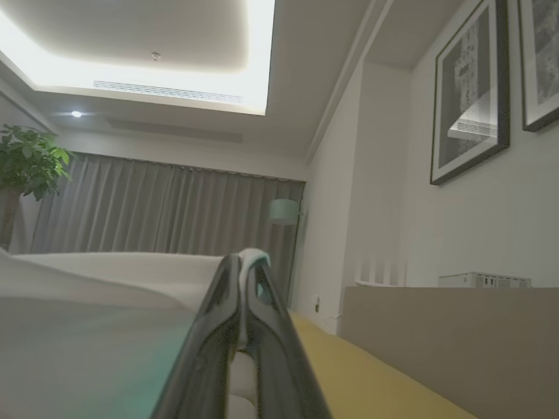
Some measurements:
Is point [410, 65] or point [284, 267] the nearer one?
Point [410, 65]
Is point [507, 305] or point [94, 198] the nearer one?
Point [507, 305]
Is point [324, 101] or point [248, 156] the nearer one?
Point [324, 101]
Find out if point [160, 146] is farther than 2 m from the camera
Yes
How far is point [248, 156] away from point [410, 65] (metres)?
2.15 m
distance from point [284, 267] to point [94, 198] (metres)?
2.29 m
